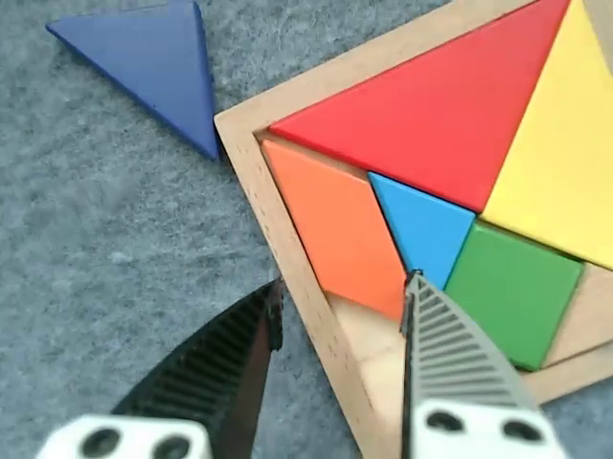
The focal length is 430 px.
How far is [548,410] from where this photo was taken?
14.0cm

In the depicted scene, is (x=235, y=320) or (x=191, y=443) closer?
(x=191, y=443)

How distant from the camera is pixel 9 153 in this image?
142 millimetres

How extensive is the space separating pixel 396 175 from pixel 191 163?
0.213 ft

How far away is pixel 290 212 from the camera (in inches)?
5.14

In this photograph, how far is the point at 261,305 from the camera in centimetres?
11.4

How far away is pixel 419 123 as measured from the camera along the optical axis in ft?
0.412

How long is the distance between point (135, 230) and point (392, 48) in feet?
0.321

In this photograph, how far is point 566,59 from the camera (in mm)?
123

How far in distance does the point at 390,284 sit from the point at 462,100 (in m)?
0.057

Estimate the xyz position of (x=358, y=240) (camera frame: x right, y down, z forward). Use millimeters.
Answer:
(15, 3, 129)

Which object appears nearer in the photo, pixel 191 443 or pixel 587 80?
pixel 191 443

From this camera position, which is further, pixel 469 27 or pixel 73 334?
pixel 73 334

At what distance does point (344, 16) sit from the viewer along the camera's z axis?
134 mm

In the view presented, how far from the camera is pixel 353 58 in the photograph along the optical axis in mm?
126

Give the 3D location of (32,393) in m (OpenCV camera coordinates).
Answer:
(-0.093, 0.056, 0.147)

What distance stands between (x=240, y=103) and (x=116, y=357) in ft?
0.305
